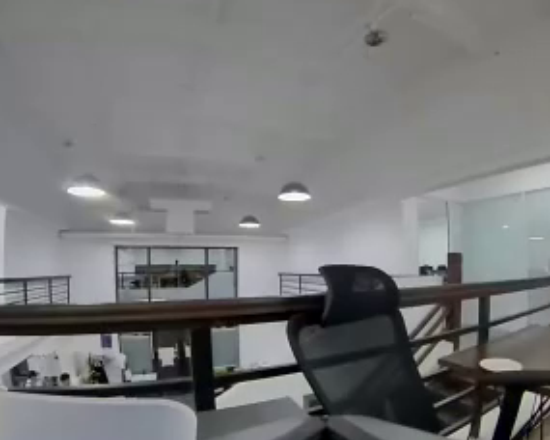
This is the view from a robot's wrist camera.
What's the camera's distance to the surface at (x=506, y=130) (meters)?
=> 2.47 m
Need depth of the surface at (x=85, y=373) from the camera. Answer in meters.
=> 5.47 m
What is the Euclidean distance between the surface at (x=506, y=130) and the surface at (x=296, y=82) (meters)?
=> 2.48 m
How much greater is the camera distance to the surface at (x=298, y=165) than to the surface at (x=303, y=29) (meters)?
=> 2.70 m
The surface at (x=296, y=82) closer than 2 m to the lens?
=> no
Need depth of the surface at (x=114, y=91) from the camera. Answer in meters.
=> 3.32 m
Checking: how far is the surface at (x=383, y=348) from my camera right now (meters)?
=> 0.75 m
Find the real distance, not the image one, between the surface at (x=298, y=165) and the surface at (x=85, y=373). Answer in meters.
=> 6.45 m
